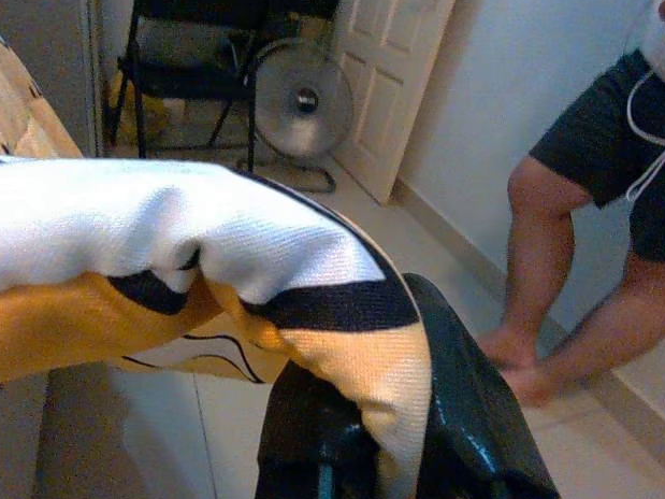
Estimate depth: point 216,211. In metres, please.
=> Close to 0.061 metres.
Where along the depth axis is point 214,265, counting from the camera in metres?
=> Around 0.062 metres.
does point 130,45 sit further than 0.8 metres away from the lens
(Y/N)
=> Y
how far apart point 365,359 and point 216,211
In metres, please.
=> I get 0.029 metres.
